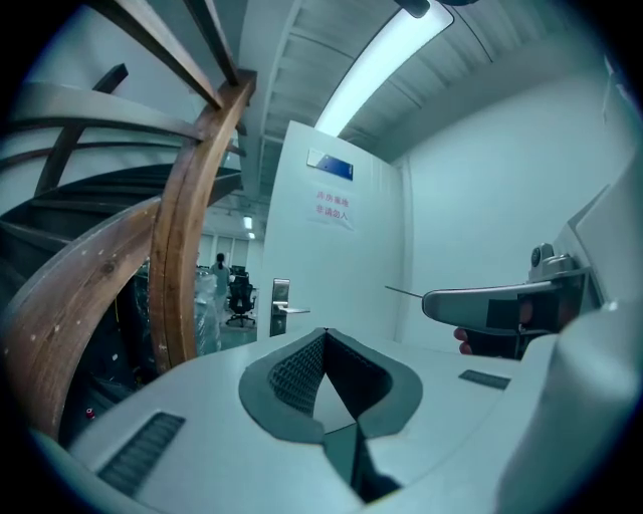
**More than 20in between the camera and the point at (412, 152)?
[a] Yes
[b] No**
a

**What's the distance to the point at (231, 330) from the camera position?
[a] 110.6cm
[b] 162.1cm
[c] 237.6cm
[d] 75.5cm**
c

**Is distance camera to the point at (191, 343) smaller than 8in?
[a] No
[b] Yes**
a

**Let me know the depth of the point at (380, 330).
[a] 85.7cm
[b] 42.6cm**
a

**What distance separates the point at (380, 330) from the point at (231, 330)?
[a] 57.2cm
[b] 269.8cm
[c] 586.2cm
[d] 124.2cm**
b

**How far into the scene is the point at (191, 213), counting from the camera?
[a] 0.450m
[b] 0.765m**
a

